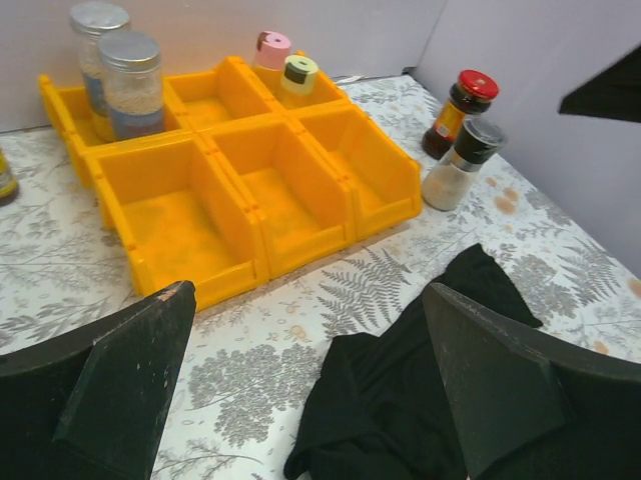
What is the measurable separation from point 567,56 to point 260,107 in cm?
52.6

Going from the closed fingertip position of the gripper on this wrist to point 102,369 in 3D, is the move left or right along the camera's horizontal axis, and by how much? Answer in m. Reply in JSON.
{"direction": "left", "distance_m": 0.045}

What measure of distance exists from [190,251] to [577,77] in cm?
67.2

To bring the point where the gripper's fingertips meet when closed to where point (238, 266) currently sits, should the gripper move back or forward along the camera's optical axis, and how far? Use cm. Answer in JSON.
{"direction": "forward", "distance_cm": 23.8}

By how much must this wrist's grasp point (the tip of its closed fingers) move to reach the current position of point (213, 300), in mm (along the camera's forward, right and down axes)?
(229, -94, 37)

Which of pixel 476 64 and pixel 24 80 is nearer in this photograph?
pixel 24 80

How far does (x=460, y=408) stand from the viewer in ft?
0.38

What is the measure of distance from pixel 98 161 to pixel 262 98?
222mm

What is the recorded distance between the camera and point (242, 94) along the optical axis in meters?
0.55

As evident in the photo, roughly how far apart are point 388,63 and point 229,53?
1.241 feet

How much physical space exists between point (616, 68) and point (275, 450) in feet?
1.28

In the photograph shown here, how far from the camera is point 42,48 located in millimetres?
453

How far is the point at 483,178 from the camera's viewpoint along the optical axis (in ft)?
2.22

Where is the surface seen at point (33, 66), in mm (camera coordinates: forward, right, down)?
(459, -330, -210)

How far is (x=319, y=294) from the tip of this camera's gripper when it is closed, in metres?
0.30

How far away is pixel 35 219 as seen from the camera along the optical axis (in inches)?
16.14

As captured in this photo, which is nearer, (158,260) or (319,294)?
(158,260)

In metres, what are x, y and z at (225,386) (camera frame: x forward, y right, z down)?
(0.359, -0.080, 0.131)

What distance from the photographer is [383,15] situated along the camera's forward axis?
2.367ft

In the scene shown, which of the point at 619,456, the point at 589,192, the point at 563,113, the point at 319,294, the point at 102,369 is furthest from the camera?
the point at 589,192

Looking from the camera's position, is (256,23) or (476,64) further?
(476,64)

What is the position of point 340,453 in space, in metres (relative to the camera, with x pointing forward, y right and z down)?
(0.304, 0.021, 0.164)

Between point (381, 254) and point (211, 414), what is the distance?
277 millimetres

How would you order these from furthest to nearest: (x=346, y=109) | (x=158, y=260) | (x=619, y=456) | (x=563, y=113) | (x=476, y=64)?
1. (x=476, y=64)
2. (x=346, y=109)
3. (x=158, y=260)
4. (x=563, y=113)
5. (x=619, y=456)

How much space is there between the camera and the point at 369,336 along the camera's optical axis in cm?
41.2

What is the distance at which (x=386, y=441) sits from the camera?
32.9 centimetres

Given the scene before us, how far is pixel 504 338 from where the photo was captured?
0.09 metres
